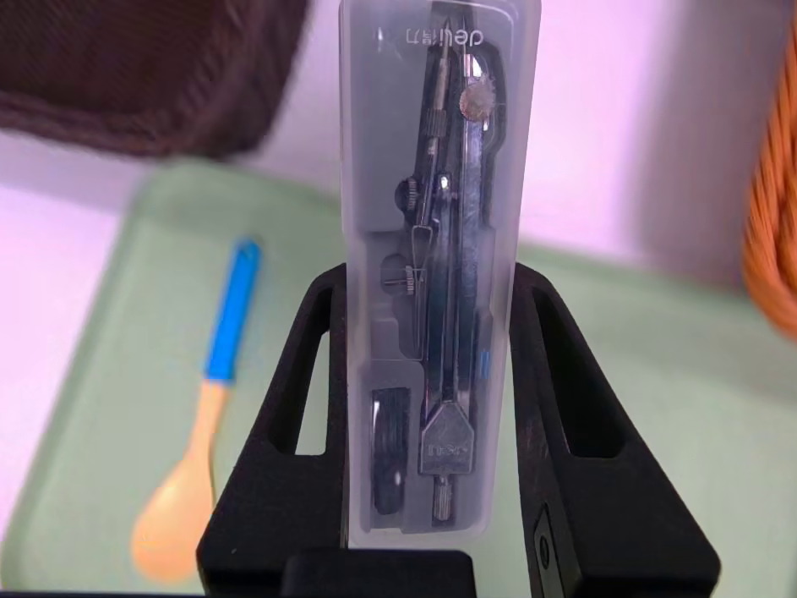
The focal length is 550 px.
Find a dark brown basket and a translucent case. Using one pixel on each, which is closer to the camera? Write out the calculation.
Dark brown basket: at (129, 77), depth ≈ 34.1 cm
Translucent case: at (437, 53), depth ≈ 9.2 cm
Comparison: 9.2 < 34.1
Answer: translucent case
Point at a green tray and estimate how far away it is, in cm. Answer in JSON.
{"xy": [745, 411], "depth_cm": 25.2}
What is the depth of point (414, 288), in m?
0.10
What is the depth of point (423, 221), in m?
0.10
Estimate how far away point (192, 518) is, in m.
0.29
